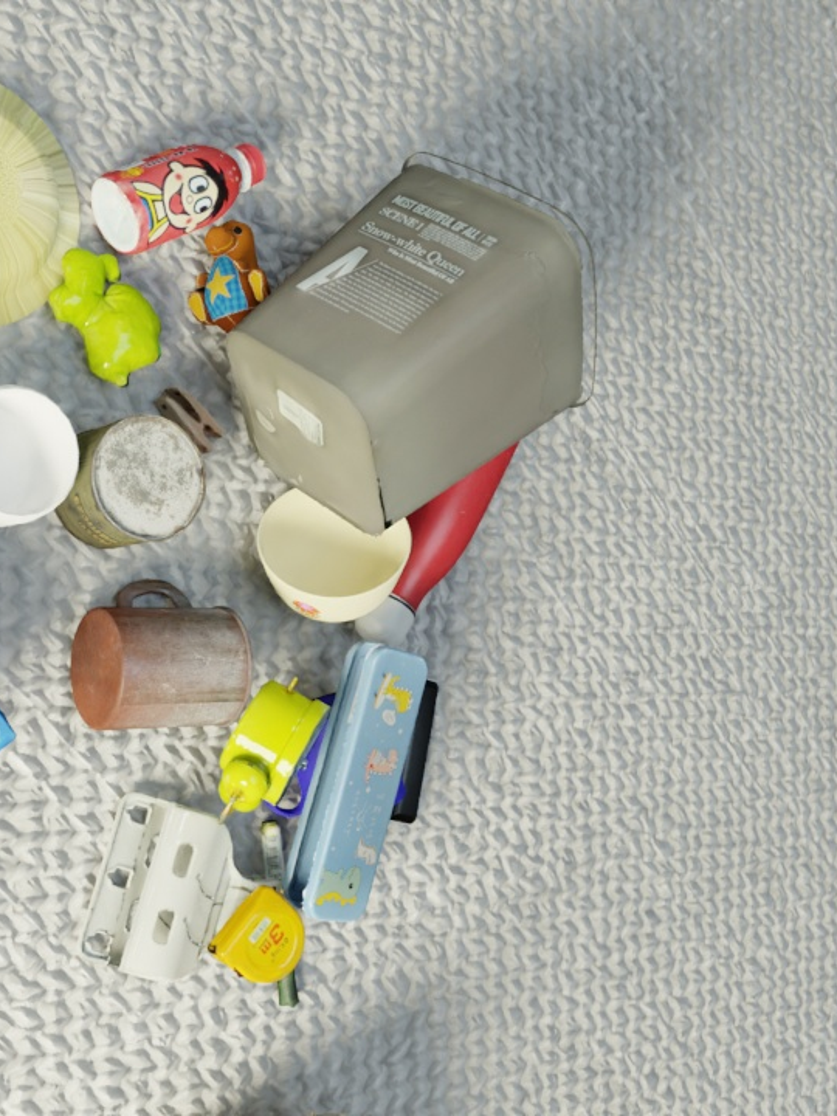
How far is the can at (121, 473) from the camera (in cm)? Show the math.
Opposite edges: (58, 507), (200, 507)
Actual span ≈ 10.2 cm
Span in pixels = 200 - 58 = 142 px
Focal length ≈ 1420 px
Distance = focal length × actual span / span in pixels = 1420 × 10.2 / 142 = 102.0 cm
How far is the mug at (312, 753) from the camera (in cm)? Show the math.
Opposite edges: (265, 804), (400, 804)
Actual span ≈ 10.6 cm
Span in pixels = 400 - 265 = 135 px
Distance = focal length × actual span / span in pixels = 1420 × 10.6 / 135 = 111.5 cm
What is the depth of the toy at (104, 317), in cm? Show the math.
Opposite edges: (67, 250), (145, 367)
Actual span ≈ 10.2 cm
Span in pixels = √((145 - 67)² + (367 - 250)²) = 141 px
Distance = focal length × actual span / span in pixels = 1420 × 10.2 / 141 = 102.7 cm
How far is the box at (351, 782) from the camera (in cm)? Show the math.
Opposite edges: (397, 650), (315, 922)
Actual span ≈ 21.0 cm
Span in pixels = √((397 - 315)² + (922 - 650)²) = 284 px
Distance = focal length × actual span / span in pixels = 1420 × 21.0 / 284 = 105.0 cm
